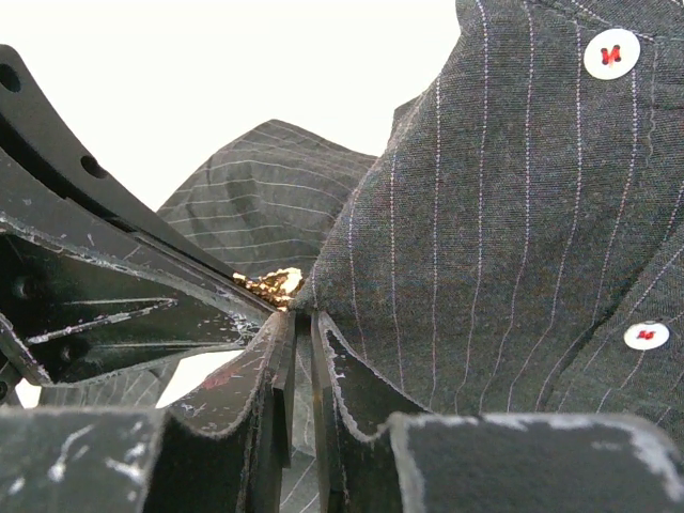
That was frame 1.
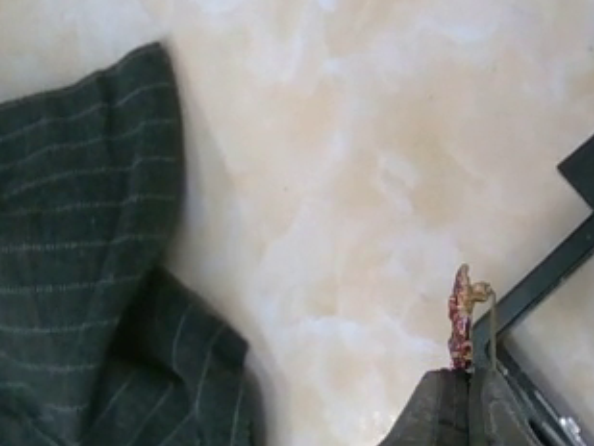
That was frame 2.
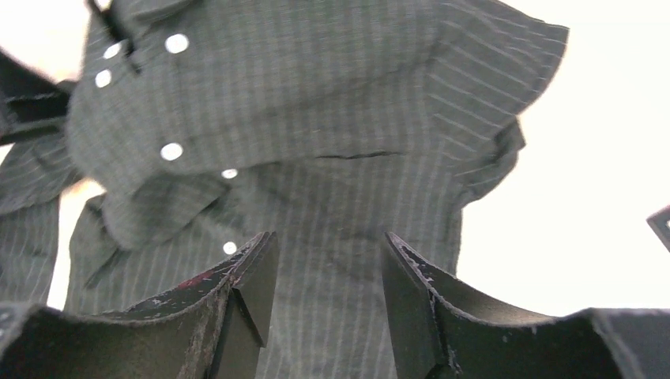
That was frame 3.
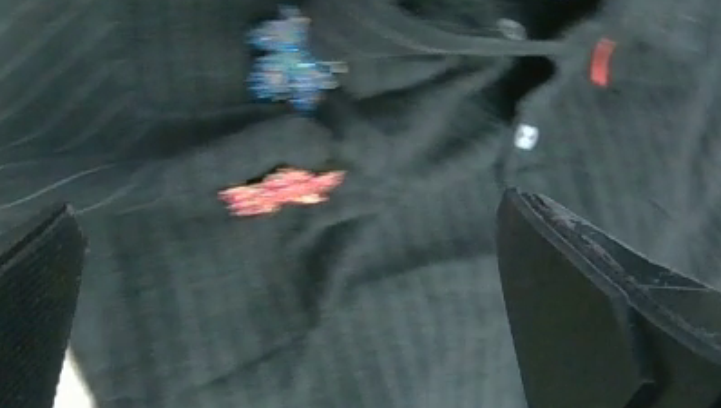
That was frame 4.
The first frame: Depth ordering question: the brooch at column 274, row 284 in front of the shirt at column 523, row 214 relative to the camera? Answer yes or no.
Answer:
no
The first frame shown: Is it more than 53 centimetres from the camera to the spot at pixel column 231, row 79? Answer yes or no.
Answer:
no
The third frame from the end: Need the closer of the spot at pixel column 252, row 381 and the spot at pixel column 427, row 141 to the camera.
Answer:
the spot at pixel column 427, row 141
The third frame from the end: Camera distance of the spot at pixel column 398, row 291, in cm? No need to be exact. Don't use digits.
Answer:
twenty-four centimetres
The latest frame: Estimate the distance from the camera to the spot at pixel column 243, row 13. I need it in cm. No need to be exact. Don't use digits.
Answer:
twenty-nine centimetres
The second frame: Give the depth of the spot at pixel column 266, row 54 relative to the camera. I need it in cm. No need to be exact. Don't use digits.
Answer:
twenty-six centimetres
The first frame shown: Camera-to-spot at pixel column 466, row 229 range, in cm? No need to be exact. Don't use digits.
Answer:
fifteen centimetres
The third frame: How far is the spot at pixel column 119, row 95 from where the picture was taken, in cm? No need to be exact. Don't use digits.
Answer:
twenty-five centimetres
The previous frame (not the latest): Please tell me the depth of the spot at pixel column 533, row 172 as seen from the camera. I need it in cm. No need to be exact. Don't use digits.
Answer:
twenty-nine centimetres
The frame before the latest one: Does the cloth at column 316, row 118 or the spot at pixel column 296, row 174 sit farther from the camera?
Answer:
the spot at pixel column 296, row 174
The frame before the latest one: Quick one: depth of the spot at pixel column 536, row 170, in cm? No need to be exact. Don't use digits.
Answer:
twenty-nine centimetres
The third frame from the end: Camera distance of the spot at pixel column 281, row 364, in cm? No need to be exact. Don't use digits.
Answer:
twenty-six centimetres
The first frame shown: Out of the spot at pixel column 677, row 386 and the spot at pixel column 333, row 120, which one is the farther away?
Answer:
the spot at pixel column 333, row 120
